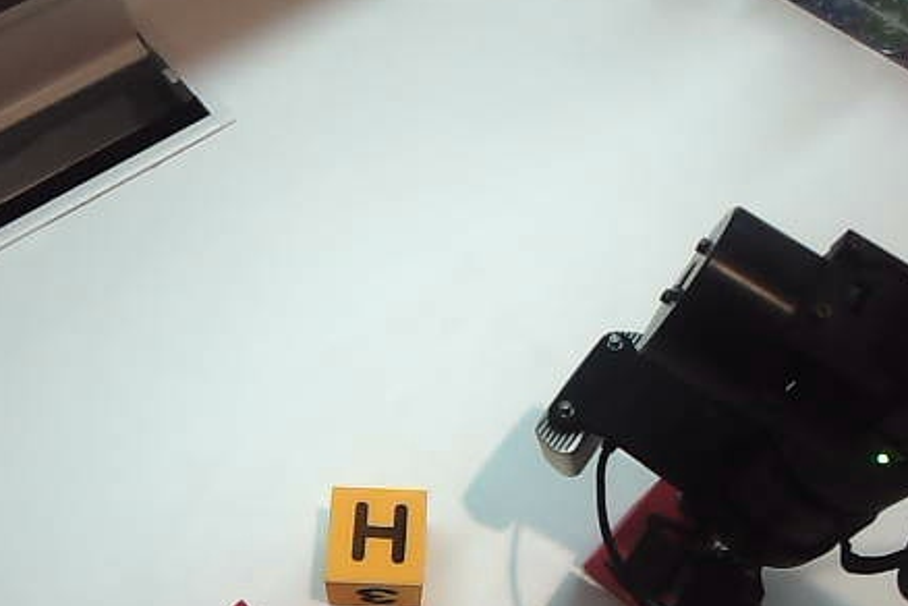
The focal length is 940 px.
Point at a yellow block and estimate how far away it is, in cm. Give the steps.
Position in the image: (380, 526)
Endpoints: (374, 603), (378, 487)
Size in pixels = sqrt((378 - 374)^2 + (603 - 487)^2) = 116 px
Physical size ≈ 6.1 cm
Distance from the camera = focal length * physical size / size in pixels = 940 * 6.1 / 116 = 49.4 cm
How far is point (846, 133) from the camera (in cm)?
66.4
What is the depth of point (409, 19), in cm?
69.4
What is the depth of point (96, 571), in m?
0.52
